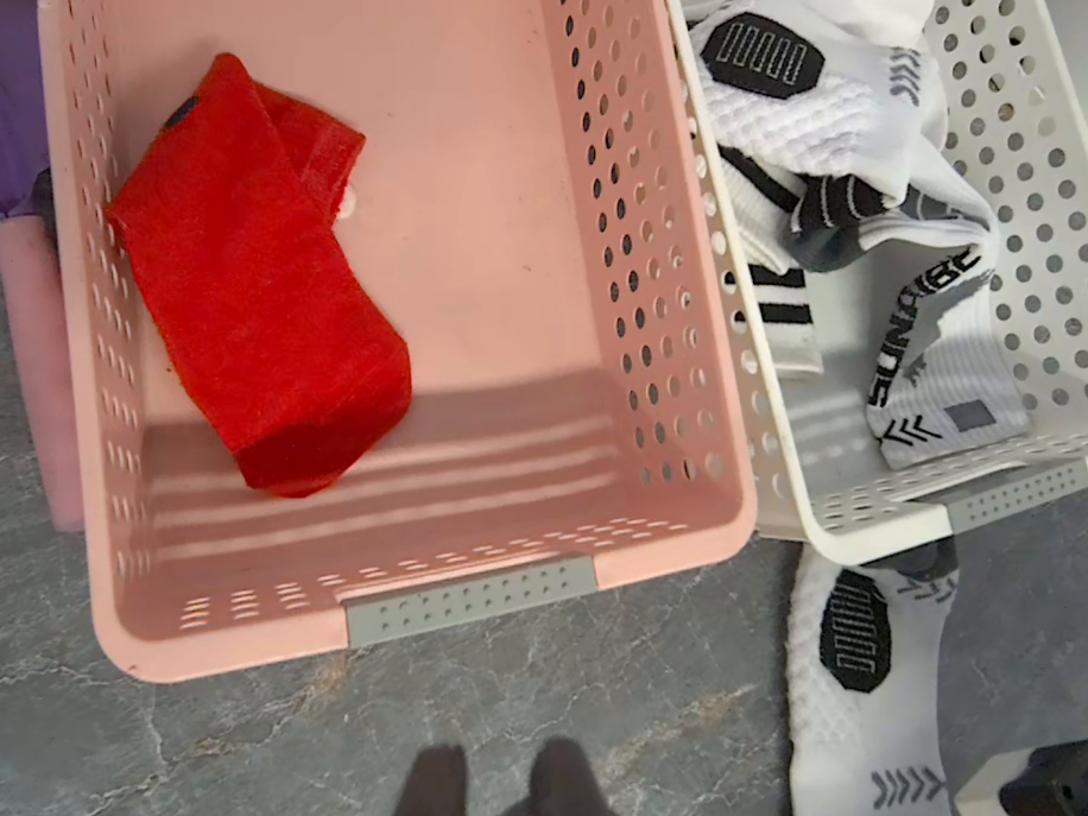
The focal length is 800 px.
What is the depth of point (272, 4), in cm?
34.8
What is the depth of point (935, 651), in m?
0.380
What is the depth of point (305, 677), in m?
0.303
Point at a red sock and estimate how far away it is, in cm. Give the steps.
Pixel: (288, 350)
Endpoints: (197, 92), (359, 455)
Size in the image = √((359 − 197)² + (455 − 92)²) = 398 px
True size ≈ 14.2 cm
Depth = focal length × true size / size in the image = 800 × 14.2 / 398 = 28.5 cm
